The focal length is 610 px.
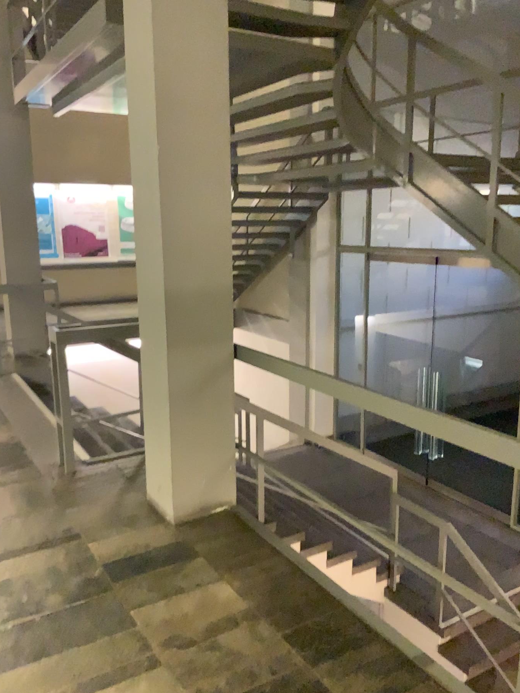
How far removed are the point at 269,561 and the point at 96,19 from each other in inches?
130

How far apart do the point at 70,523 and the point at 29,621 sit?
2.55 ft

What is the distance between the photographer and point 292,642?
224 centimetres

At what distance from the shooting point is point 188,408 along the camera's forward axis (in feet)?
10.1

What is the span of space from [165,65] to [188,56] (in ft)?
0.37

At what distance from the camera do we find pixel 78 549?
2880mm

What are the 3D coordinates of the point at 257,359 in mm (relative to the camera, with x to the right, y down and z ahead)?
(-12, 63, 3005)

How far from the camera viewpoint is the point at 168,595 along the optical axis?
2524 mm

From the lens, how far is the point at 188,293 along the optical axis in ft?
9.80

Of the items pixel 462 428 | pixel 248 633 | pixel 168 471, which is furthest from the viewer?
pixel 168 471

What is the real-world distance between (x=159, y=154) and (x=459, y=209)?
2555 mm

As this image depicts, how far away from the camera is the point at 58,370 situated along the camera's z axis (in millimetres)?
3804

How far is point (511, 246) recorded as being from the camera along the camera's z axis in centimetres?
424

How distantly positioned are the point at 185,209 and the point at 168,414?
1.01 m

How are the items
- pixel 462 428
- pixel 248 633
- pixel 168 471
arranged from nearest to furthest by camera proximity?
pixel 462 428 → pixel 248 633 → pixel 168 471

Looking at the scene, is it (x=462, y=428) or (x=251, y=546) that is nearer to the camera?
(x=462, y=428)

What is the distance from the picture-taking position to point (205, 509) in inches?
127

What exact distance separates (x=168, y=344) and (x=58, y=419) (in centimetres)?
129

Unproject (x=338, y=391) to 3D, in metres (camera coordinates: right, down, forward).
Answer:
(0.31, 0.18, 2.46)

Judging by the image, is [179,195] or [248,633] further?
[179,195]

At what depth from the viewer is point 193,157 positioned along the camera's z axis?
2874mm

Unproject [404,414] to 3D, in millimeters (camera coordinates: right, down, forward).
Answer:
(506, 237, 2144)
